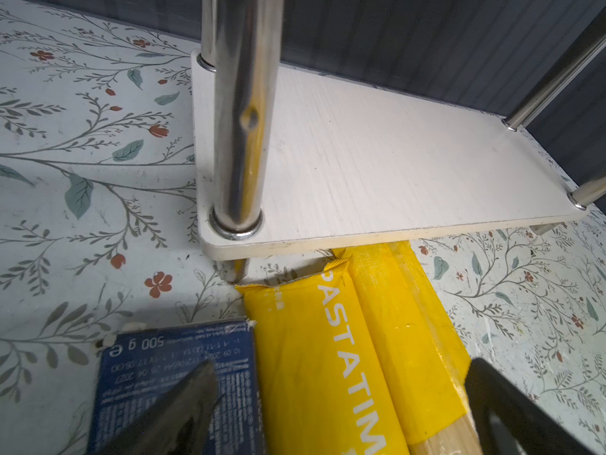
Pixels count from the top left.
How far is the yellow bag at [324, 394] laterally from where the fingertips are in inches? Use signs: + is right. -0.4
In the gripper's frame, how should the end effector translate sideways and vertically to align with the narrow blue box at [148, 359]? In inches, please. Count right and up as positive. -3.8, -1.0
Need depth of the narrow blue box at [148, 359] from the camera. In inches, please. 5.0
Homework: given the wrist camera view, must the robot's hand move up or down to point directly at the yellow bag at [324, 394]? down
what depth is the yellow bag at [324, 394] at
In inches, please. 6.0
